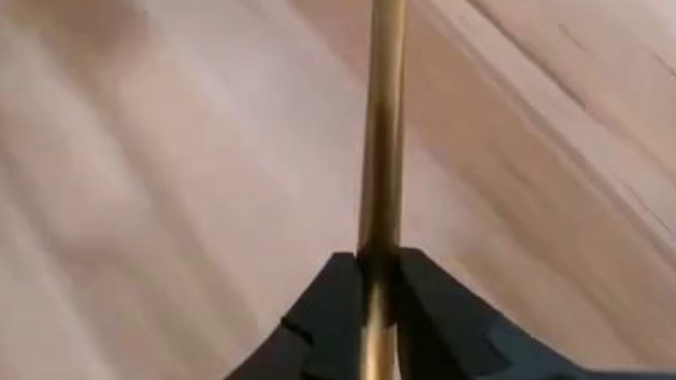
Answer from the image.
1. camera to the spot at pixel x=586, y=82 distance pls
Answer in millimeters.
175 mm
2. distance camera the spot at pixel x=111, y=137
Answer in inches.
8.4 in
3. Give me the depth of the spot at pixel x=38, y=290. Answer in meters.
0.210 m
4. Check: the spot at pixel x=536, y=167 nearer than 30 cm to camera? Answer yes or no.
yes
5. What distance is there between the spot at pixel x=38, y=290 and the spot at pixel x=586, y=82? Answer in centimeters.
21.0 cm
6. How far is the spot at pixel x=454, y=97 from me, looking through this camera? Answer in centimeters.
18.4 cm
